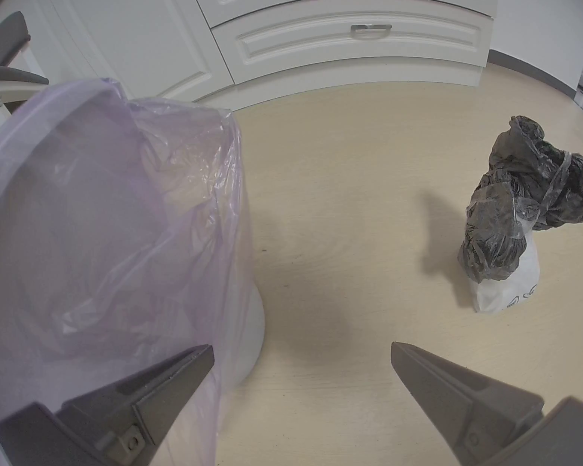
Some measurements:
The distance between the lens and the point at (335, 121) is 396 mm.
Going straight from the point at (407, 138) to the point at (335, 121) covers 158 mm.
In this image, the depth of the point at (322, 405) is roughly 151 mm.
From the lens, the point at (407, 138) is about 319 mm away.
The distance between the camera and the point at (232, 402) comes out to 172 mm.
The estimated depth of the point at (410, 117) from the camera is 353 mm.
